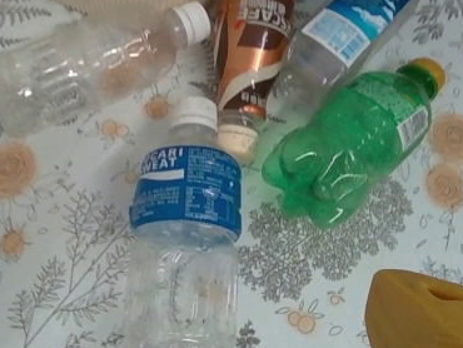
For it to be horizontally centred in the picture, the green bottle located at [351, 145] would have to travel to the left.
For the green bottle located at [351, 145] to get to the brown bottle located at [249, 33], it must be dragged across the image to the left.
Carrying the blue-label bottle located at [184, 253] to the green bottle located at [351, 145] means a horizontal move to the right in the frame.
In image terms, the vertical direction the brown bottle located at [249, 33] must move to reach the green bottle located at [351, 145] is down.
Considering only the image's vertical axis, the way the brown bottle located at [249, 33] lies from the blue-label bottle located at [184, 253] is up.
